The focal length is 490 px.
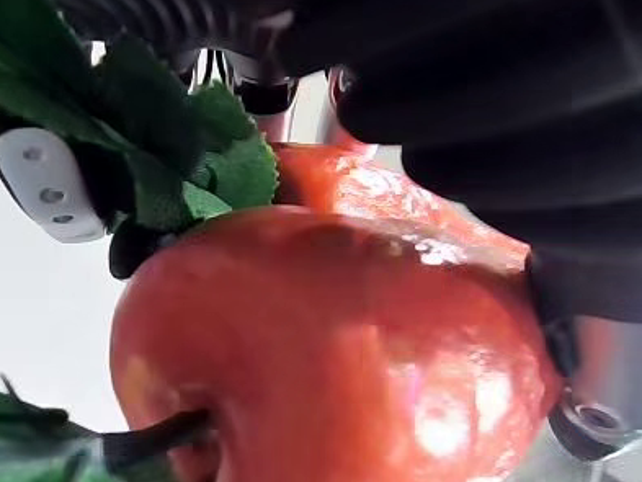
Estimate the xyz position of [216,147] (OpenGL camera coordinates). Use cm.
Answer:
(-2.5, 2.2, -11.7)

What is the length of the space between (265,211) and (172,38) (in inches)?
1.51

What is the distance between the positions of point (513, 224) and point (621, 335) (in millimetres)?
26

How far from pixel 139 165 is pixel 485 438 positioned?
9.6 cm

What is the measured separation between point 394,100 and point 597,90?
2.7 cm

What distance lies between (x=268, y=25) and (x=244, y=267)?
0.137 feet

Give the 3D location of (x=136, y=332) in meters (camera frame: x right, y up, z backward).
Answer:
(-0.043, -0.021, -0.109)

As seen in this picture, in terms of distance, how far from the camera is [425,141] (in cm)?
7.6

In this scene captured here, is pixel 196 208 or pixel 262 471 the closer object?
pixel 262 471

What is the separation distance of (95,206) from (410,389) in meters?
0.106

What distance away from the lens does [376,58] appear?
65 mm

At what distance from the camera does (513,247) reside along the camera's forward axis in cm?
9.3

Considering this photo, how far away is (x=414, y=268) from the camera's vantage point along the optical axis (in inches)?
3.13

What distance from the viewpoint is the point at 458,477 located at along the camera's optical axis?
9.8 cm

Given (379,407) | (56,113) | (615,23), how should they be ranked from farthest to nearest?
1. (56,113)
2. (379,407)
3. (615,23)

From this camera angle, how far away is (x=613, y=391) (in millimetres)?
92

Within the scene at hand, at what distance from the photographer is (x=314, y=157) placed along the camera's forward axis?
0.434 feet

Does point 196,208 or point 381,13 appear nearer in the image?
point 381,13

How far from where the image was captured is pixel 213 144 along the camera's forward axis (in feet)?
0.382

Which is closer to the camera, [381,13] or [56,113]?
[381,13]

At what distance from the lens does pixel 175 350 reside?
0.320ft

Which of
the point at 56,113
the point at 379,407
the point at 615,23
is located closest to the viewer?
the point at 615,23

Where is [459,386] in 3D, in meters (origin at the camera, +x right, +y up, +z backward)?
(0.021, -0.022, -0.075)
